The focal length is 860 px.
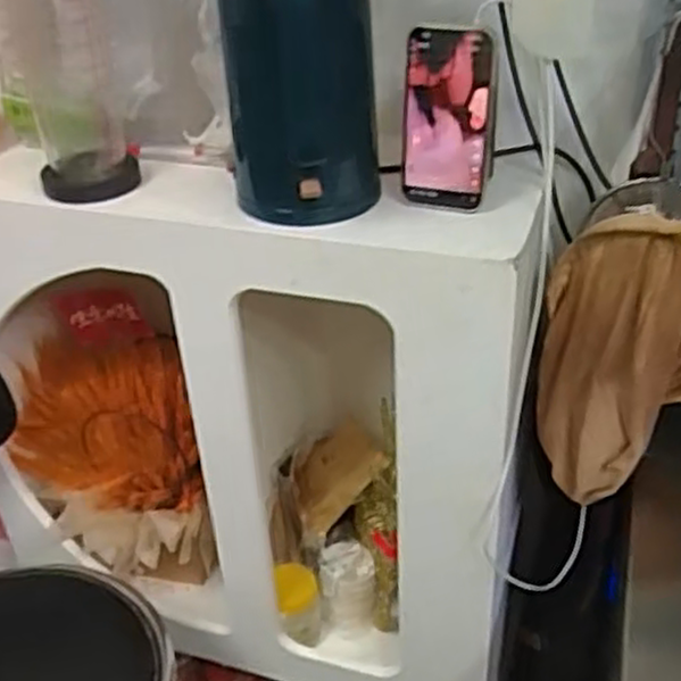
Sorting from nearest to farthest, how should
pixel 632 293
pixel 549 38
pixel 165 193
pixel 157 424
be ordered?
pixel 549 38 < pixel 632 293 < pixel 165 193 < pixel 157 424

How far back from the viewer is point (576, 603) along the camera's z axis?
3.632 feet

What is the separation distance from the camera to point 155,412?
1.133 m

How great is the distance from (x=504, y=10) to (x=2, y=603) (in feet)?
2.919

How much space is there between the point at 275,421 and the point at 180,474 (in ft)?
0.488

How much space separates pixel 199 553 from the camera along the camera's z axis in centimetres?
130.7

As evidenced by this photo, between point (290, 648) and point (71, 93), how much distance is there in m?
0.750

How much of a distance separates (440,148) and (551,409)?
0.948 ft

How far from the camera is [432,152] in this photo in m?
0.783

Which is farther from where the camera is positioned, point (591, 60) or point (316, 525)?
point (316, 525)

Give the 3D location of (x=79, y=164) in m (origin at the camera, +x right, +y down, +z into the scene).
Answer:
(-0.271, -0.183, 0.892)

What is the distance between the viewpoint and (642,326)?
79.8 centimetres

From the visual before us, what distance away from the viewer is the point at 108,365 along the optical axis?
3.910ft

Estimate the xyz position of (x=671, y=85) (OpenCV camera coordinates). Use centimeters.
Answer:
(29.2, -22.5, 74.4)

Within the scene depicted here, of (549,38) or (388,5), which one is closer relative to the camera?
(549,38)

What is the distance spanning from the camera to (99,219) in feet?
2.803

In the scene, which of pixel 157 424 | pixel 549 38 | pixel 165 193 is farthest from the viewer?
pixel 157 424

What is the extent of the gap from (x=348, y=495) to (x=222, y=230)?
481 mm

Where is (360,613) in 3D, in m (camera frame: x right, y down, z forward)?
(0.029, 0.384, 1.211)

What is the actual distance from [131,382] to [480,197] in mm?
581

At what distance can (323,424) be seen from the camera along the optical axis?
3.868 ft

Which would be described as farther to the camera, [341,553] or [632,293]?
[341,553]

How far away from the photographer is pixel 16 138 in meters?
0.993
